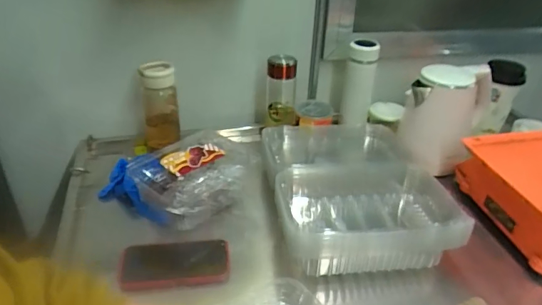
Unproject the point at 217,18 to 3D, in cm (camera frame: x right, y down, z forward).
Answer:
(-11.0, -27.5, 88.7)

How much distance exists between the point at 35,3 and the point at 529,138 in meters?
0.99

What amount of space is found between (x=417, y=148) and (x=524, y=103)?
0.51 meters

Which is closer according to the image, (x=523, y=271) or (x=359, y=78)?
(x=523, y=271)

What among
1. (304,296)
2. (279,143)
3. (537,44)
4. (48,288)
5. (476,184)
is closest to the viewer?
(48,288)

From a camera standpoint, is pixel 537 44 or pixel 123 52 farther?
pixel 537 44

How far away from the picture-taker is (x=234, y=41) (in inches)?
37.41

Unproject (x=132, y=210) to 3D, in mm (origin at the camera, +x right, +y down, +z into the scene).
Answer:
(-269, 112, 839)

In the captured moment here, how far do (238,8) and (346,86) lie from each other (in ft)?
1.00

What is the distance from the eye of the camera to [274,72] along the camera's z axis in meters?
0.93

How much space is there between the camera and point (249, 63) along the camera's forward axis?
101.2 centimetres

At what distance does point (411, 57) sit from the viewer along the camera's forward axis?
3.530ft

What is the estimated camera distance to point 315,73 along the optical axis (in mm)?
1064

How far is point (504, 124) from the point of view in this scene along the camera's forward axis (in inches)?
39.02

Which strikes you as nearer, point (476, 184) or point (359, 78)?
point (476, 184)

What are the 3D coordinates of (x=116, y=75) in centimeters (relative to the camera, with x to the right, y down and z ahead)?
(-36.0, -17.9, 100.5)

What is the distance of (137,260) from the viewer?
2.385 feet

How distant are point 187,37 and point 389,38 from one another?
47.1 centimetres

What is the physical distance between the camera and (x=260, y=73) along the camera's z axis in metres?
1.03

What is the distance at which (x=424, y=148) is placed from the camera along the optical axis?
888mm

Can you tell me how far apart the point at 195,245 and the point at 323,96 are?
537mm

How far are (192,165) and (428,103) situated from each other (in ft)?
1.55

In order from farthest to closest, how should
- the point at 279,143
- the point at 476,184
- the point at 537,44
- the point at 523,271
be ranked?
the point at 537,44
the point at 279,143
the point at 476,184
the point at 523,271
